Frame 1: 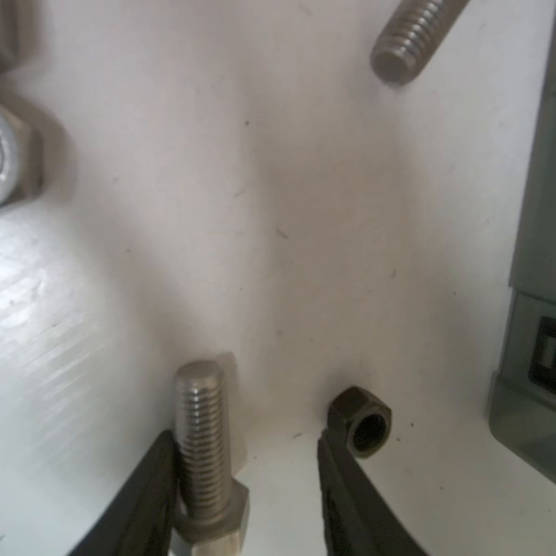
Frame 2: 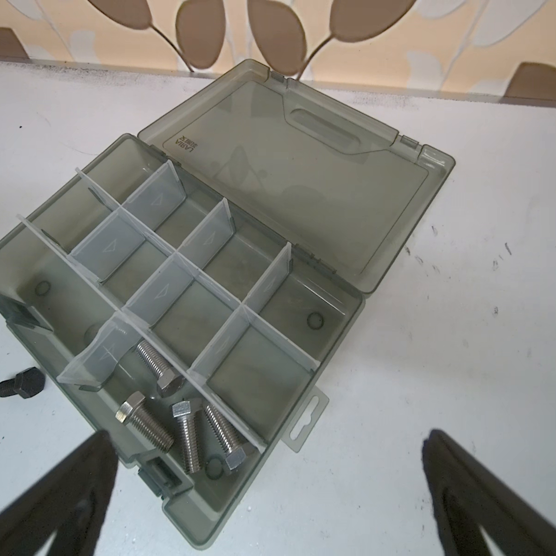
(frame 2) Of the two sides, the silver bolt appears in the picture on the left.
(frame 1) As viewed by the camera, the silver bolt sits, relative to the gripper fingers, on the right.
